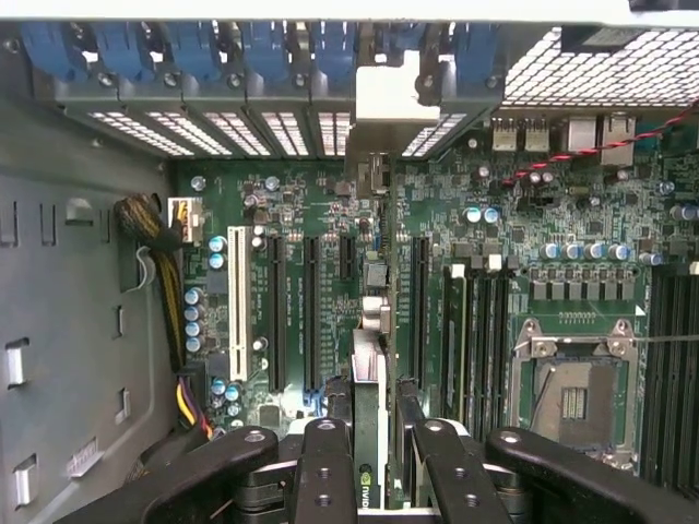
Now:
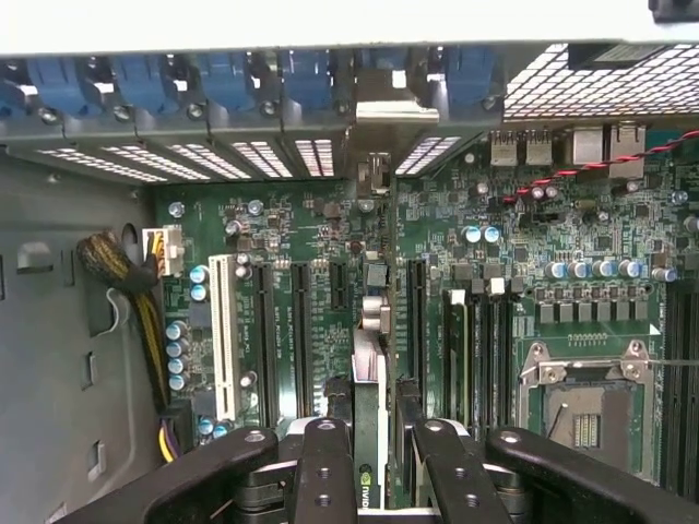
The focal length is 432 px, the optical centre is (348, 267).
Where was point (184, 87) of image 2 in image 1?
[225, 60]
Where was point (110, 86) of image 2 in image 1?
[160, 56]
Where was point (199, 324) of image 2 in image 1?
[215, 291]
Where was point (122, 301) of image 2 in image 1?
[150, 262]
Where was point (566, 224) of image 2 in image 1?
[560, 209]
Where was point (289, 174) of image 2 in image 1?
[306, 151]
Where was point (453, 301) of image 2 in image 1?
[454, 275]
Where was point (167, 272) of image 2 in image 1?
[189, 239]
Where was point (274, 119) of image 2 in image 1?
[304, 90]
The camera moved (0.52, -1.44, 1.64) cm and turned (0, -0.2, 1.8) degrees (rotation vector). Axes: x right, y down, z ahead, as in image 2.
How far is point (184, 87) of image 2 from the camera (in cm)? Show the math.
In image 1: (225, 60)
Lens distortion: small
Corrected for the turn = (225, 60) rotated by (0, 0.2, -1.8) degrees = (220, 64)
Disparity in x = 220 - 184 = 36 px
Pixels from centre = 220 - 348 = -128 px
Depth = (focal length · move right - pixels from centre · move ahead) / disparity = (432 · 0.52 - (-128) · 1.64) / 36 = (224.64 - (-209.92)) / 36 = 434.56 / 36 = 12.1 cm
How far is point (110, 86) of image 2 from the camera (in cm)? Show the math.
In image 1: (160, 56)
Lens distortion: small
Corrected for the turn = (160, 56) rotated by (0, 0.2, -1.8) degrees = (155, 62)
Disparity in x = 155 - 110 = 45 px
Pixels from centre = 155 - 348 = -193 px
Depth = (focal length · move right - pixels from centre · move ahead) / disparity = (432 · 0.52 - (-193) · 1.64) / 45 = (224.64 - (-316.52)) / 45 = 541.16 / 45 = 12.0 cm
